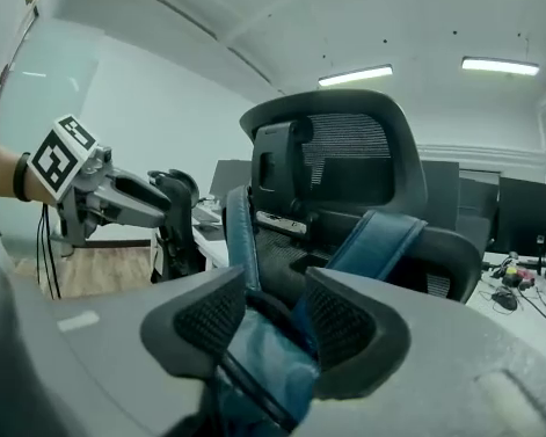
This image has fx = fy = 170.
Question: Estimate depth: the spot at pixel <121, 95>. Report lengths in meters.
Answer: About 1.221 m

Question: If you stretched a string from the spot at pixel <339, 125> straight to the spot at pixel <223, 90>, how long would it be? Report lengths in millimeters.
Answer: About 2701 mm

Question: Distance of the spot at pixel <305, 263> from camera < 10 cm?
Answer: No

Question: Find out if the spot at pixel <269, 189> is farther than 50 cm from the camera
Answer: No

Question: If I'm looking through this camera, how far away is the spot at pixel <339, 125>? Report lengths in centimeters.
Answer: About 18.7 cm

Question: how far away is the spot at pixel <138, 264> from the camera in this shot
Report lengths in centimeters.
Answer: About 171.6 cm

